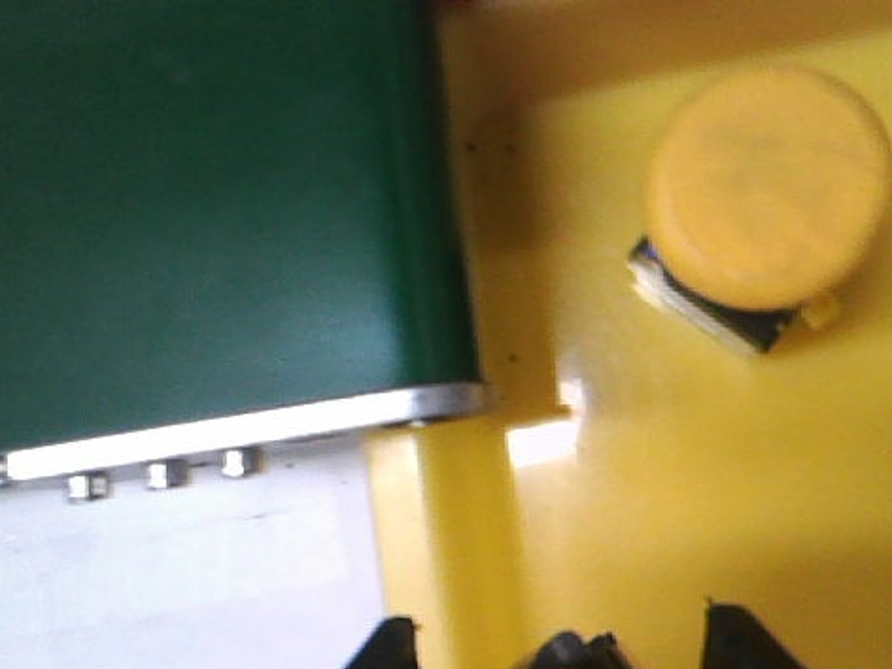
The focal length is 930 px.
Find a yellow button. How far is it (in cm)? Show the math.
Pixel: (773, 171)
Edge pixels: (722, 304), (814, 72)
Apparent size = √((814 - 722)² + (304 - 72)²) = 250 px
True size ≈ 3.7 cm
Distance = focal length × true size / apparent size = 930 × 3.7 / 250 = 13.8 cm
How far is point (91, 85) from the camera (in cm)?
15.8
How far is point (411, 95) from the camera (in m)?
0.15
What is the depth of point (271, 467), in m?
0.23
